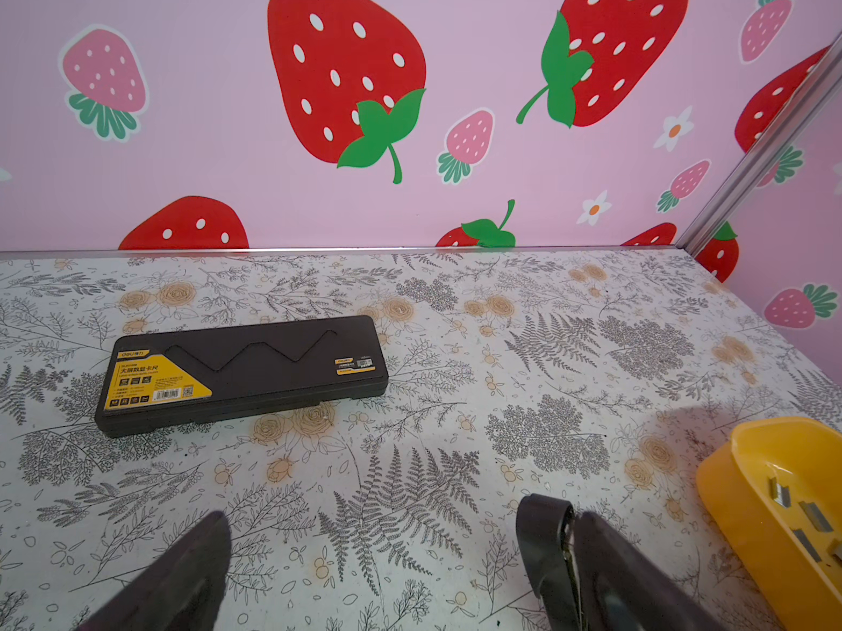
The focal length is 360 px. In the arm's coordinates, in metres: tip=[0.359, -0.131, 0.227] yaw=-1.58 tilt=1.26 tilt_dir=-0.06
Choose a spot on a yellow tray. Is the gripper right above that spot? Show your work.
Yellow tray: pixel (713, 477)
Where the gripper would land: below the image
Gap right in the image ≈ 0.330 m
Gap up in the image ≈ 0.115 m
Image right, in the arm's axes = (cos(yaw), sin(yaw)) = (cos(-1.58), sin(-1.58)) = (-0.009, -1.000)
Image up, in the arm's axes = (-sin(yaw), cos(yaw)) = (1.000, -0.009)
Move = gap right * image right + gap up * image up = 0.330 * (-0.009, -1.000) + 0.115 * (1.000, -0.009) = (0.112, -0.331) m
New position = tip + move = (0.359, -0.131) + (0.112, -0.331) = (0.471, -0.462) m
Distance to move = sqrt(0.112^2 + (-0.331)^2) = 0.349 m
Lined up (within 0.02 m)? 0.349 >= 0.02, so no
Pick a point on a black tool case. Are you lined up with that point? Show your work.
Black tool case: pixel (249, 371)
Where the gripper would land: below the image
Gap right in the image ≈ -0.119 m
Gap up in the image ≈ 0.186 m
Image right, in the arm's axes = (cos(yaw), sin(yaw)) = (cos(-1.58), sin(-1.58)) = (-0.009, -1.000)
Image up, in the arm's axes = (-sin(yaw), cos(yaw)) = (1.000, -0.009)
Move = gap right * image right + gap up * image up = -0.119 * (-0.009, -1.000) + 0.186 * (1.000, -0.009) = (0.187, 0.117) m
New position = tip + move = (0.359, -0.131) + (0.187, 0.117) = (0.546, -0.014) m
Distance to move = sqrt(0.187^2 + 0.117^2) = 0.221 m
Lined up (within 0.02 m)? 0.221 >= 0.02, so no
